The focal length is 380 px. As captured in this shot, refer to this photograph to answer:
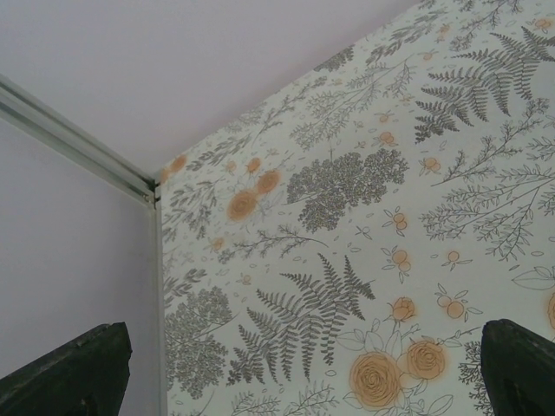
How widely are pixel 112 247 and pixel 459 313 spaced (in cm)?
41.0

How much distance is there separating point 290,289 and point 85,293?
0.23m

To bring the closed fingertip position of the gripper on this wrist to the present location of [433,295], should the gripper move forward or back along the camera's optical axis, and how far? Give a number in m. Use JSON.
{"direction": "forward", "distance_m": 0.189}

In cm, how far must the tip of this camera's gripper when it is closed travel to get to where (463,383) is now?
21.2

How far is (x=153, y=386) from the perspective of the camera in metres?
0.42

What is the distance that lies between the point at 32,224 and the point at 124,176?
168 millimetres

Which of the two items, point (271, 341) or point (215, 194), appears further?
point (215, 194)

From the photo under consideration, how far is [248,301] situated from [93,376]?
296 millimetres

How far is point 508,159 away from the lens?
0.30 m

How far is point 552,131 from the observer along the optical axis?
29.3 centimetres

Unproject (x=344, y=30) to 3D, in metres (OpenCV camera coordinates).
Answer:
(0.086, -0.226, 0.472)

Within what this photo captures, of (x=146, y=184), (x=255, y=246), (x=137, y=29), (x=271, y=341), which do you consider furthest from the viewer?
(x=146, y=184)

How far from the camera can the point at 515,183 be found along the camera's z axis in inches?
11.40

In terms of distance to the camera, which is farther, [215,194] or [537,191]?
[215,194]

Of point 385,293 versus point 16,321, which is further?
point 16,321

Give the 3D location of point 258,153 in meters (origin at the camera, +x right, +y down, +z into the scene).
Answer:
(-0.022, -0.067, 0.467)

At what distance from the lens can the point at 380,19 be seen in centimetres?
46.6

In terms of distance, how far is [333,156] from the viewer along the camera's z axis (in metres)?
0.40

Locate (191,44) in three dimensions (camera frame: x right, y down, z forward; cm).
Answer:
(-10.2, -19.5, 45.2)

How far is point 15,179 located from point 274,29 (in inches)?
13.34

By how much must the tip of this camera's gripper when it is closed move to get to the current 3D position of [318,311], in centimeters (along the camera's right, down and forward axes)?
(3.0, 5.7, 23.3)

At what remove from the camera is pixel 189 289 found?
1.377 feet

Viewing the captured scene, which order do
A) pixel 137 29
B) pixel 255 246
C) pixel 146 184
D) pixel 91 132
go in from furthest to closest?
pixel 146 184
pixel 91 132
pixel 137 29
pixel 255 246

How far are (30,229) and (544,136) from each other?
49.8 cm

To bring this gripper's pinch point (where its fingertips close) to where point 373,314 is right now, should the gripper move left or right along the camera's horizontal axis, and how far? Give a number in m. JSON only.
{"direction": "right", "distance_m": 0.072}

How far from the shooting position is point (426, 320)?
0.28 m

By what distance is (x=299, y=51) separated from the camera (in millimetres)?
484
